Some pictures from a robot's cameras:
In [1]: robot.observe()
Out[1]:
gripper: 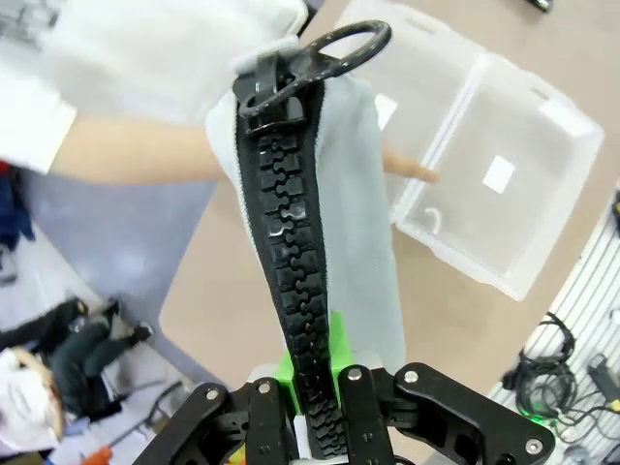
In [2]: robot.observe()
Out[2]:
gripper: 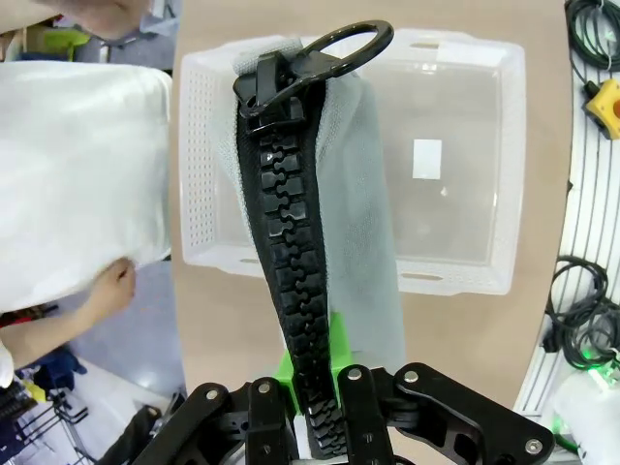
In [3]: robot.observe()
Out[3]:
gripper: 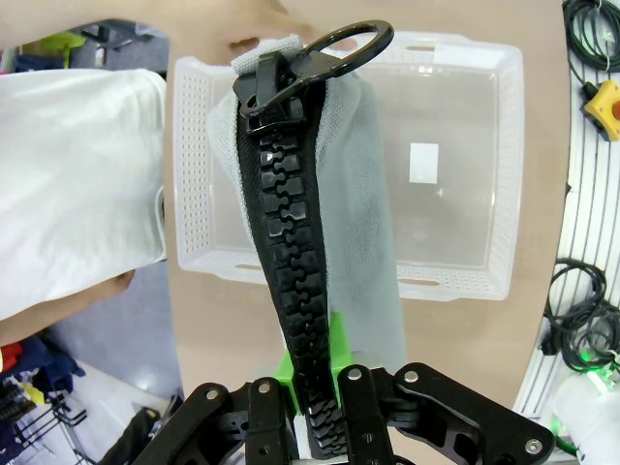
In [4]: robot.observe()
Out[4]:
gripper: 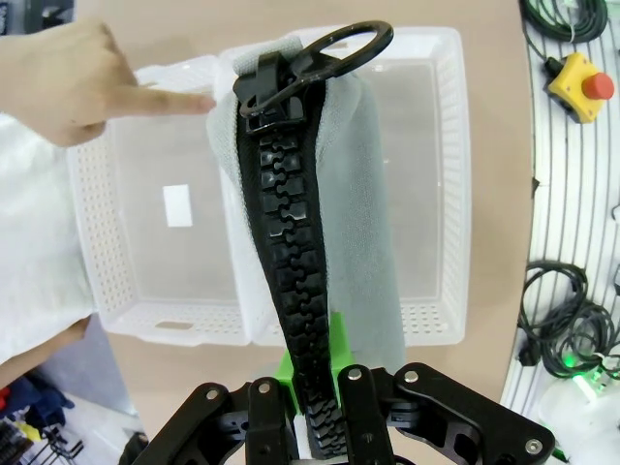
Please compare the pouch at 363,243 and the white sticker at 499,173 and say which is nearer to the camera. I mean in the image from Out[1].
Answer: pouch
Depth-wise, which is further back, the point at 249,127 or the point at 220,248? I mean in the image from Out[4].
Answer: point at 220,248
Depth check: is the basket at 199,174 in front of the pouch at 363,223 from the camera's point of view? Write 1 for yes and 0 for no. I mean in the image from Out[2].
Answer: 0
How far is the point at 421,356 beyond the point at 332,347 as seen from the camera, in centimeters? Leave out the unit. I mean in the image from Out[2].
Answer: 36.1
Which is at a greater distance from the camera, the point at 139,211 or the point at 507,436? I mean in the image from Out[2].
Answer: point at 139,211
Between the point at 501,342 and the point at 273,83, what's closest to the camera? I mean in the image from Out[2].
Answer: point at 273,83
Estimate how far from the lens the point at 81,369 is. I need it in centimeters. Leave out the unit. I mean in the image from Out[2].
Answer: 219.6
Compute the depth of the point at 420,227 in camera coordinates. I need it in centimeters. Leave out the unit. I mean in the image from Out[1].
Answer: 51.9
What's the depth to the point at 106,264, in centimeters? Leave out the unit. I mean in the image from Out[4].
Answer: 39.8
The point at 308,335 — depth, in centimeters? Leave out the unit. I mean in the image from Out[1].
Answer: 11.6
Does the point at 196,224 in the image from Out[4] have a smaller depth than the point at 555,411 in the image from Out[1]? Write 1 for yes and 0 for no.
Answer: 1
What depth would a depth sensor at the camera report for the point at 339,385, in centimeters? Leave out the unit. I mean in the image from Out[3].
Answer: 10.3
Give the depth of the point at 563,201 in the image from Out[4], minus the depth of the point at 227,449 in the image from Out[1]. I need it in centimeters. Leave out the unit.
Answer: 33.6
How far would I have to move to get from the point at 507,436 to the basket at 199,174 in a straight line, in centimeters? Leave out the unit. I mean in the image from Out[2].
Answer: 48.0
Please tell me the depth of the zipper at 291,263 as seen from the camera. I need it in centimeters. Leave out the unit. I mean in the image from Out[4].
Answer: 11.0
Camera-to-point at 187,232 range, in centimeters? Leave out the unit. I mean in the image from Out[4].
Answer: 41.3
